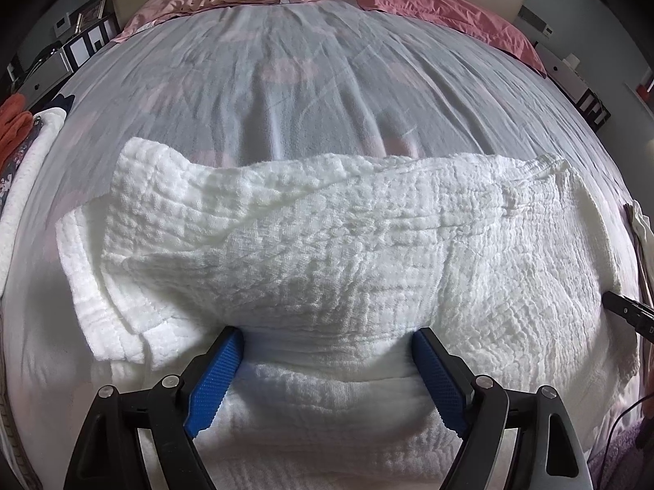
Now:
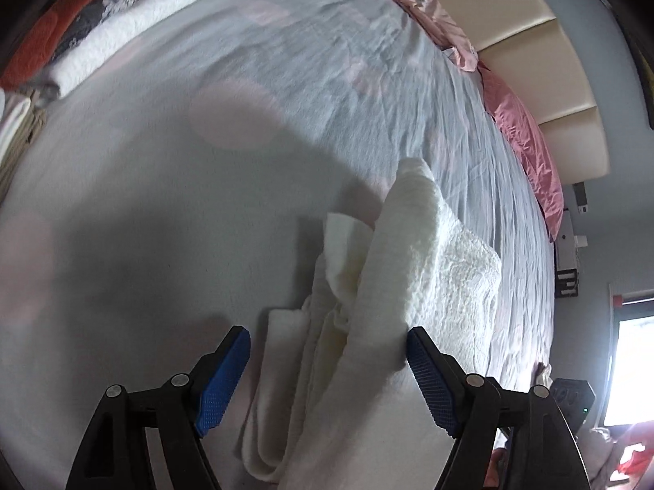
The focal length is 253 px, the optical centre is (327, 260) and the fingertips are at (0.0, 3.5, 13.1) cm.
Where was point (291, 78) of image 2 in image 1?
[93, 160]
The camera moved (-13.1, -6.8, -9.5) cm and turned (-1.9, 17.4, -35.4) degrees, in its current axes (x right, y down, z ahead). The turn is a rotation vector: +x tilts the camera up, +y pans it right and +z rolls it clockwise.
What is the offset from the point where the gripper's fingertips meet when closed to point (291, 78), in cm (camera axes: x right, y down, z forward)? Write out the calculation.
Same point in image 1: (93, 160)
Lens distortion: too large to triangulate
Depth by eye ≈ 18.1 cm
Right of the camera ≈ -3.1 cm
Down from the camera ≈ -16.3 cm
From the fingertips = (right, down, depth) − fingertips = (-3.1, -16.3, 18.1) − (0.0, 3.5, 13.1) = (-3.1, -19.8, 5.0) cm
Would closing now pinch that exact spot? no
